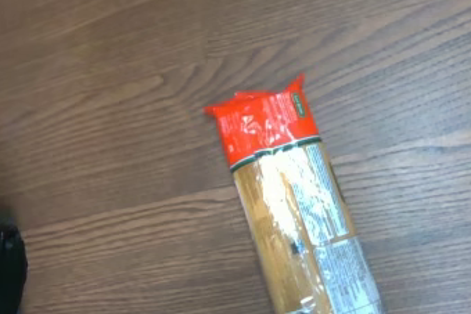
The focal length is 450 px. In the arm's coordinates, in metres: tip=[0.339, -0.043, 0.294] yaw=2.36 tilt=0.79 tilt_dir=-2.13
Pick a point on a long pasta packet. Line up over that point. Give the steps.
Long pasta packet: pixel (317, 275)
Where the gripper would land: (326, 239)
Gap right in the image ≈ -0.006 m
Gap up in the image ≈ -0.026 m
Image right, in the arm's axes = (cos(yaw), sin(yaw)) = (cos(2.36), sin(2.36)) = (-0.710, 0.704)
Image up, in the arm's axes = (-sin(yaw), cos(yaw)) = (-0.704, -0.710)
Move = gap right × image right + gap up × image up = -0.006 × (-0.710, 0.704) + (-0.026) × (-0.704, -0.710) = (0.023, 0.014) m
Target = tip + move = (0.339, -0.043) + (0.023, 0.014) = (0.362, -0.029) m
Length of the move = √(0.023² + 0.014²) = 0.027 m
Lined up before the move (within 0.02 m)? 0.027 ≥ 0.02, so no
